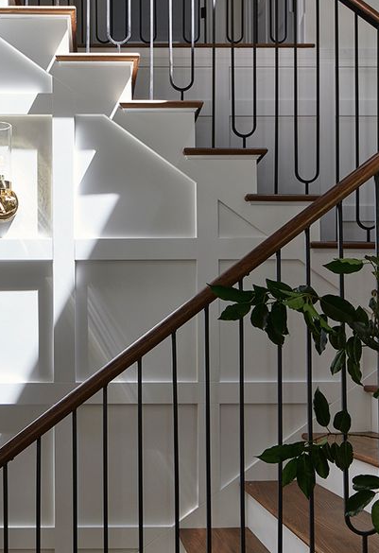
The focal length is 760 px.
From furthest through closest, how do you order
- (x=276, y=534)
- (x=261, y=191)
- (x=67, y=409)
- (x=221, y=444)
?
(x=261, y=191), (x=221, y=444), (x=276, y=534), (x=67, y=409)

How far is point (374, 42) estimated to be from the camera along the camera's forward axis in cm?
419

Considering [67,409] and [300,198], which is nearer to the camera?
[67,409]

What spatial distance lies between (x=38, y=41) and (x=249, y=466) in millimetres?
1947

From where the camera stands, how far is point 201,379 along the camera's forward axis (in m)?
3.10

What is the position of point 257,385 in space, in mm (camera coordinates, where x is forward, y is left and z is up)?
(3123, -283, -452)

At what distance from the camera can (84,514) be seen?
3.03 m

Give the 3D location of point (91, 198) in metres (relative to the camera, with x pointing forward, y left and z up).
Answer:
(3.14, 0.40, 0.32)

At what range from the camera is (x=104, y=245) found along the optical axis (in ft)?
10.2

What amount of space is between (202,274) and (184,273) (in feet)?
0.24

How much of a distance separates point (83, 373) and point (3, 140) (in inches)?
39.3

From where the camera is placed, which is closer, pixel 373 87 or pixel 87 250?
pixel 87 250

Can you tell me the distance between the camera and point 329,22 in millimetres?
4172

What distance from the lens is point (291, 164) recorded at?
3.88 metres

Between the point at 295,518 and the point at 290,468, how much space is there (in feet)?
2.81

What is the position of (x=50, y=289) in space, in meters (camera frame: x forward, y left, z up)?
(3.10, 0.57, -0.06)

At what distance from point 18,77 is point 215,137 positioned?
1.02 m

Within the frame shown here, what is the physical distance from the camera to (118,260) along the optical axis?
3114 mm

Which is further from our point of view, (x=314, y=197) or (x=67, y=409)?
(x=314, y=197)

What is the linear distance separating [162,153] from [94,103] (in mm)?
338

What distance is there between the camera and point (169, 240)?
10.2 feet

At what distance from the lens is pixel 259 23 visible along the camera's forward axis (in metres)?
5.94

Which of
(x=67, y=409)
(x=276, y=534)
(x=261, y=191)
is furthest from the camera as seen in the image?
(x=261, y=191)
